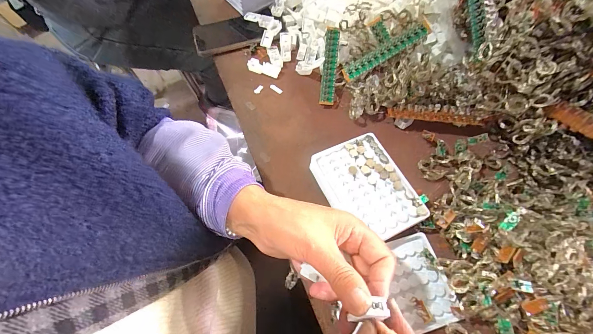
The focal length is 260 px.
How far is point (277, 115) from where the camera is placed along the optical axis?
1.355 ft

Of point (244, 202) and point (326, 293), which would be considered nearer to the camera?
point (326, 293)

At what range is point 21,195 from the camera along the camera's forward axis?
16.3cm

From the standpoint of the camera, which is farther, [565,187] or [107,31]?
[107,31]

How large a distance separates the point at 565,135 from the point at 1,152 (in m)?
0.554

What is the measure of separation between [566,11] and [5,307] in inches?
20.86

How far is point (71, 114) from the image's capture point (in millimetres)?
190

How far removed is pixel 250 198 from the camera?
0.250 m

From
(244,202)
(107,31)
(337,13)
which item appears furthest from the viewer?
(107,31)

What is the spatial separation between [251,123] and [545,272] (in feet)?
1.267

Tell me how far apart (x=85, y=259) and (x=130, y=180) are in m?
0.062

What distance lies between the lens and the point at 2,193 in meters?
0.157

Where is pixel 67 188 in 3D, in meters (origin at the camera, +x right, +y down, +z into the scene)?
(-0.158, 0.015, 0.182)

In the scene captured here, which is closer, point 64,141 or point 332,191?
point 64,141

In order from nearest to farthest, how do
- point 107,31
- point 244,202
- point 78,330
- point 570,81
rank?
point 78,330, point 244,202, point 570,81, point 107,31

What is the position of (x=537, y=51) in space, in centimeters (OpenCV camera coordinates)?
(29.5, -14.1, 32.3)

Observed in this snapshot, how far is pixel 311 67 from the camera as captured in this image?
43.4 centimetres

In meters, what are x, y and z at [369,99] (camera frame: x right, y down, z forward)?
(0.110, -0.101, 0.396)

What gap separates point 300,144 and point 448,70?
25.0 centimetres

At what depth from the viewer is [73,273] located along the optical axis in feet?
0.564

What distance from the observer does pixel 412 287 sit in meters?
0.295

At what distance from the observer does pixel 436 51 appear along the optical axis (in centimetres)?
41.7

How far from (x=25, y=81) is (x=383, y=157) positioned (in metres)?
0.343
